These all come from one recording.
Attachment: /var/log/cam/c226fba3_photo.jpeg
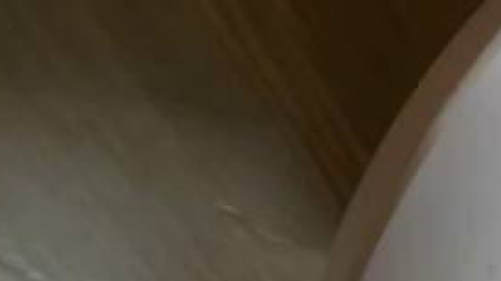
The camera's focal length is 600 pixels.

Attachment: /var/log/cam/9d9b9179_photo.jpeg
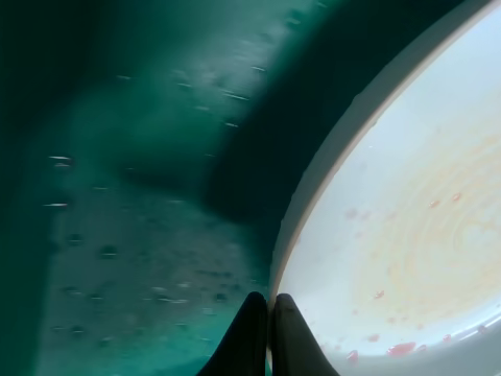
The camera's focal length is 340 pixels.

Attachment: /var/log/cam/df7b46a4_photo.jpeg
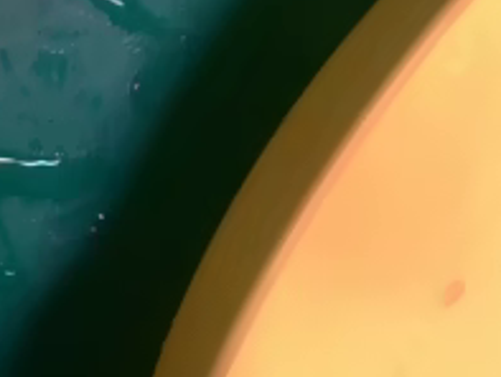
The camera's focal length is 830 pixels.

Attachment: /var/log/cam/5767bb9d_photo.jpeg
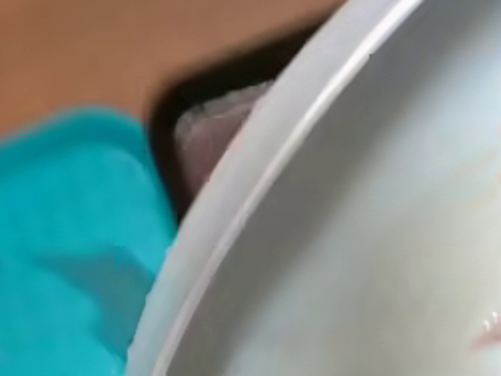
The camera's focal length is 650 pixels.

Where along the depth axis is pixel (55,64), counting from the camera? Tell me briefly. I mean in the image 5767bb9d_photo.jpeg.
Maybe 35.1 cm.
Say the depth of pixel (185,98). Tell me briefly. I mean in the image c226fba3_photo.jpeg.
About 24.5 cm.
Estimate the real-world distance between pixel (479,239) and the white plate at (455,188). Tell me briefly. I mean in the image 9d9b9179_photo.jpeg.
I get 3.4 cm.
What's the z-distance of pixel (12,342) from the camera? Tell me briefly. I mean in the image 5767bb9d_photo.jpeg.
About 31.4 cm from the camera.
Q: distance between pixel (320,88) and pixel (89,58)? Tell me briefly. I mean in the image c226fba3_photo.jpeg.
That's roughly 9.2 cm.
